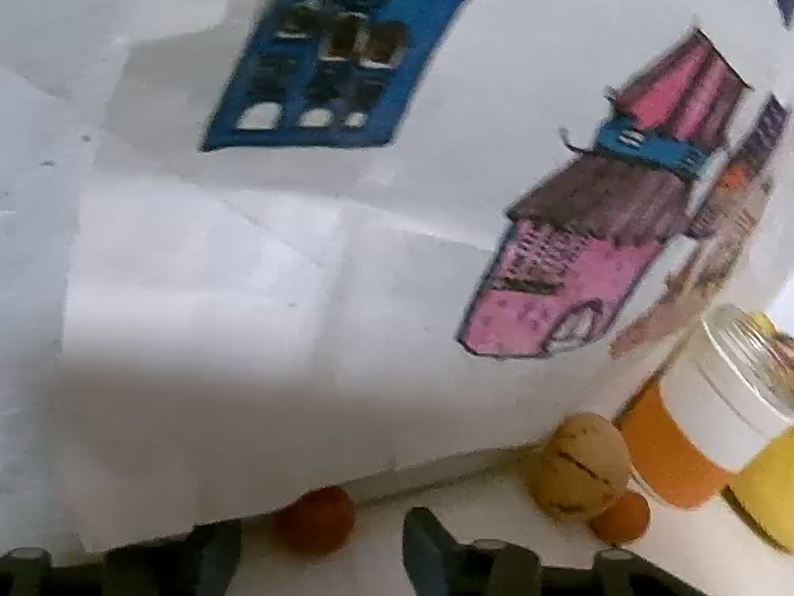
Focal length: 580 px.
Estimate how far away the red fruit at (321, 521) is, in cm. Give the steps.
Physical size ≈ 2.7 cm
Endpoints: (281, 547), (354, 502)
Size in the image = √((354 − 281)² + (547 − 502)²) = 86 px
Distance = focal length × physical size ÷ size in the image = 580 × 2.7 ÷ 86 = 18.2 cm
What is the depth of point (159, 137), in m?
0.081
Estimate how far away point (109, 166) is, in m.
0.080
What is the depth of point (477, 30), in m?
0.088
